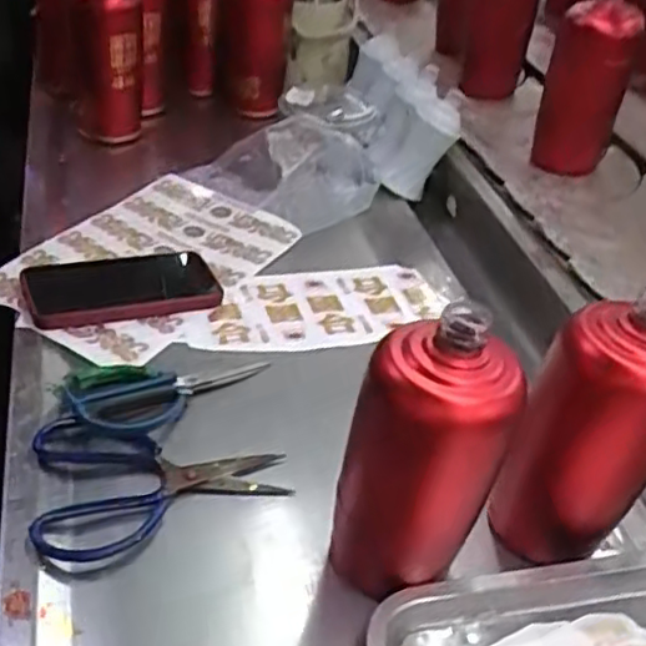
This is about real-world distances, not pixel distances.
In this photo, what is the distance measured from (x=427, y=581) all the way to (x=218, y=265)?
420 millimetres

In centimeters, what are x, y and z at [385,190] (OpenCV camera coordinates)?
(7.2, -15.3, 95.0)

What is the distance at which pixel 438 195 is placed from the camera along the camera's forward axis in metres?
0.959

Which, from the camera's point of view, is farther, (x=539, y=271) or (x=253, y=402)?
(x=539, y=271)

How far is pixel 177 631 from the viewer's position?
436mm

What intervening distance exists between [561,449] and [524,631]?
0.111 meters

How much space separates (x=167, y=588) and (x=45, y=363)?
223 millimetres

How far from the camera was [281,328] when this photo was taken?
70.2 cm

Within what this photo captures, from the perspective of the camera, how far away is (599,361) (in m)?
0.456

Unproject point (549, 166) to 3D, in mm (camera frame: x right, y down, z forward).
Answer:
(268, -184, 990)

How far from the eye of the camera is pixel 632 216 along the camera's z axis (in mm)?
872

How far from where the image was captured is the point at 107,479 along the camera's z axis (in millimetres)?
521

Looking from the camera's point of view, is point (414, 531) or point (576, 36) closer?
point (414, 531)

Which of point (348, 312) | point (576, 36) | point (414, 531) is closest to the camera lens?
point (414, 531)

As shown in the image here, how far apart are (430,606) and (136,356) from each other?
0.313 meters

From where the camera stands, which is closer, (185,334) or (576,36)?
(185,334)

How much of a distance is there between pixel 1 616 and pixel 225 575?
0.441 feet

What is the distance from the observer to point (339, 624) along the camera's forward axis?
462 mm

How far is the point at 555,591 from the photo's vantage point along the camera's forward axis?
18.66 inches

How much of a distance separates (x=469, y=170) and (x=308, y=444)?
44.8 centimetres

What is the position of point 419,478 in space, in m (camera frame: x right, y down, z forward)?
(0.052, 0.084, 0.421)

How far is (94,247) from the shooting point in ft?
2.479

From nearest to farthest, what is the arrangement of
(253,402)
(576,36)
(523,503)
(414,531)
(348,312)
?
1. (414,531)
2. (523,503)
3. (253,402)
4. (348,312)
5. (576,36)
